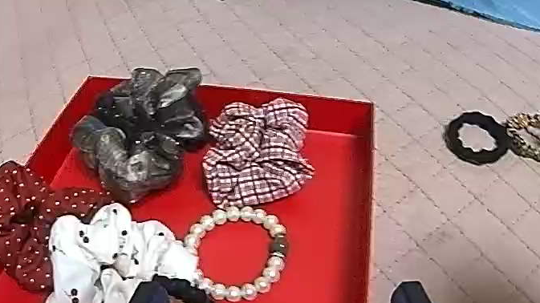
If a waterline drawn on the image rose steadily from its bottom edge, which of the white scrunchie located at (103,262) or the checked scrunchie located at (259,154) would it reach first?
the white scrunchie
If x increases rightward in the image, is the image x of the checked scrunchie located at (259,154) minus the image x of the grey scrunchie located at (143,134) positive or negative?
positive
Viewed in portrait after an anticlockwise quarter-turn, does the dark red dotted scrunchie located at (18,226) lie toward the top or bottom?
bottom
Which way, right or left in the camera view, would the dark red dotted scrunchie located at (18,226) need to slide to close the horizontal gap with the grey scrunchie located at (143,134)?
right
Which vertical edge of the picture, left or right, is furthest from the white scrunchie located at (103,262)?
right
